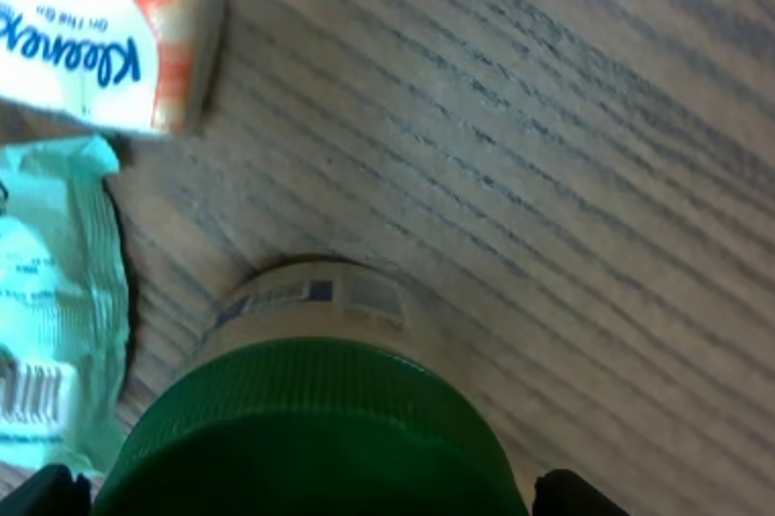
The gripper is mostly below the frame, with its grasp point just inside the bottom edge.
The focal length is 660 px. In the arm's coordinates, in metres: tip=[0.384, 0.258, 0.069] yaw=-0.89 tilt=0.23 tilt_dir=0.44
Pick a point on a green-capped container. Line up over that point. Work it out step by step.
Green-capped container: at (306, 508)
Going straight down, the gripper lands at: (325, 505)
Gap right in the image ≈ -0.002 m
Gap up in the image ≈ 0.008 m
Image right, in the arm's axes = (cos(yaw), sin(yaw)) = (cos(-0.89), sin(-0.89)) = (0.629, -0.777)
Image up, in the arm's axes = (-sin(yaw), cos(yaw)) = (0.777, 0.629)
Move = gap right * image right + gap up * image up = -0.002 * (0.629, -0.777) + 0.008 * (0.777, 0.629) = (0.005, 0.007) m
Goal = tip + move = (0.384, 0.258) + (0.005, 0.007) = (0.389, 0.265) m
Length of the move = sqrt(0.005^2 + 0.007^2) = 0.009 m
Lined up before the move (within 0.02 m)? 0.009 < 0.02, so yes
